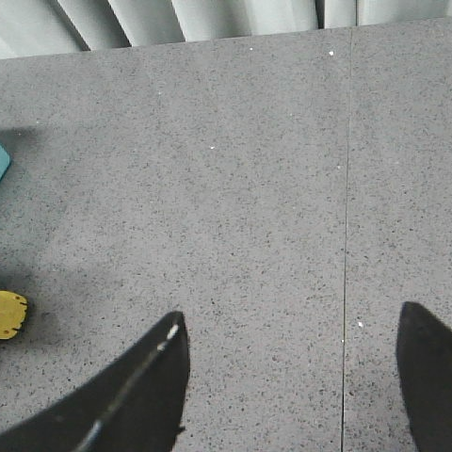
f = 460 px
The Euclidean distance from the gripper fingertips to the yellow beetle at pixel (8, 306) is 40.6 centimeters.
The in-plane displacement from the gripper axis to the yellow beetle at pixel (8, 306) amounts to 26.1 centimeters left and 15.6 centimeters down.
